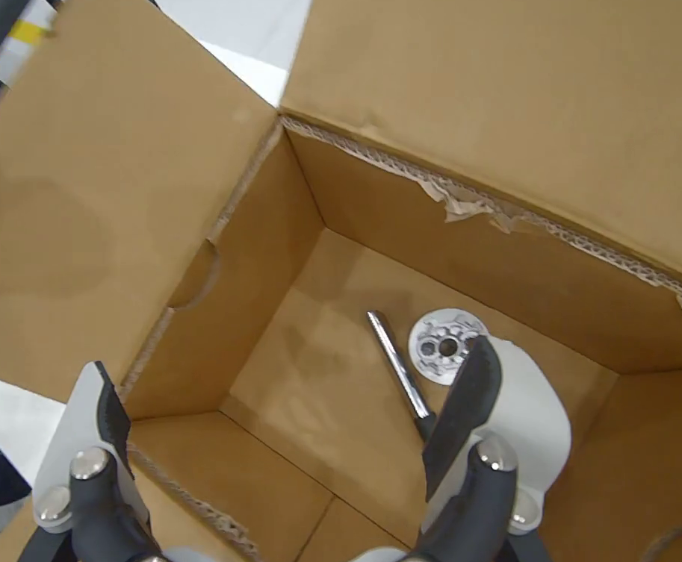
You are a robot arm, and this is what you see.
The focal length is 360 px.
range to the metal rod at column 394, row 363:
12 inches
range to pixel column 604, row 77:
7 inches
range to pixel column 585, row 366:
12 inches
range to pixel column 643, row 514:
7 inches
range to pixel column 323, row 282:
14 inches
range to pixel column 326, row 504:
11 inches
farther from viewpoint pixel column 412, row 521 vs pixel column 43, row 93:
pixel column 412, row 521
pixel column 604, row 77 ↔ the metal rod at column 394, row 363 distance:
9 inches
